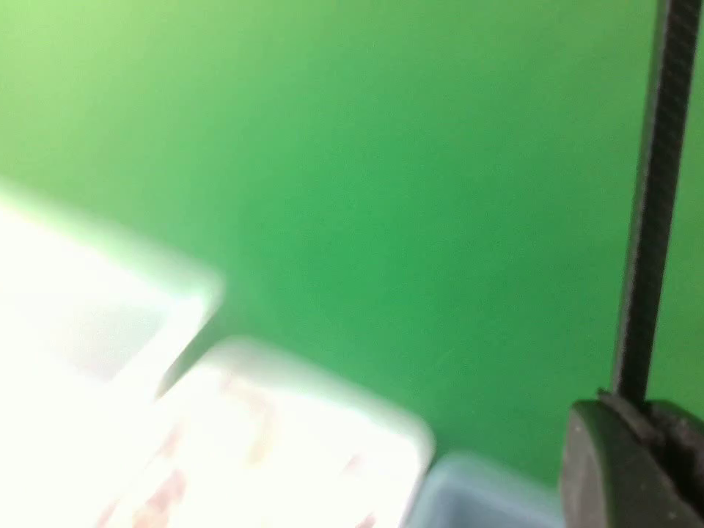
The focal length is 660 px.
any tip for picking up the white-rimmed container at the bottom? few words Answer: Grip the rim, keep it level
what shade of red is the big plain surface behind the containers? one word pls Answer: Green
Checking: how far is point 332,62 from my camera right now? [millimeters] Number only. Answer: 475
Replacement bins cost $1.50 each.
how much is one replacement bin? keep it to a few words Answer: $1.50 each
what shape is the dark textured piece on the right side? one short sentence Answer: It's a long, thin, straight strip.
